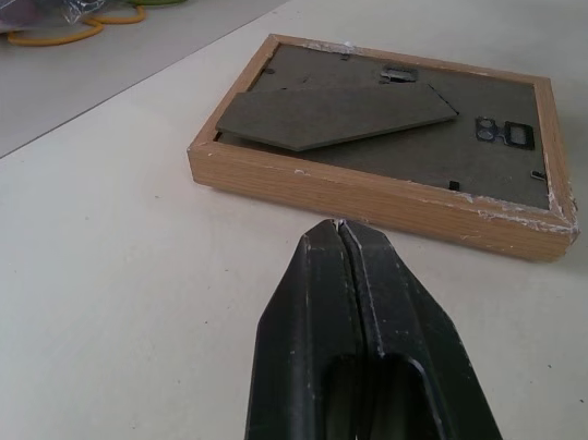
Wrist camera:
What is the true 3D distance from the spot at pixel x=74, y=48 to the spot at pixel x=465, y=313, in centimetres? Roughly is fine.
roughly 33 centimetres

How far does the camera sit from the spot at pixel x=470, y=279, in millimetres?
Approximately 187 millimetres.

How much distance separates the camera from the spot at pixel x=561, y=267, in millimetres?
It's 189 millimetres away.

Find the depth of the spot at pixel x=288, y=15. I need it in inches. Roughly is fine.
It's roughly 14 inches from the lens.

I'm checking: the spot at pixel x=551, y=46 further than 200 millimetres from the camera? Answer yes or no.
Yes

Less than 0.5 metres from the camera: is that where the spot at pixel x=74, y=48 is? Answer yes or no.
Yes

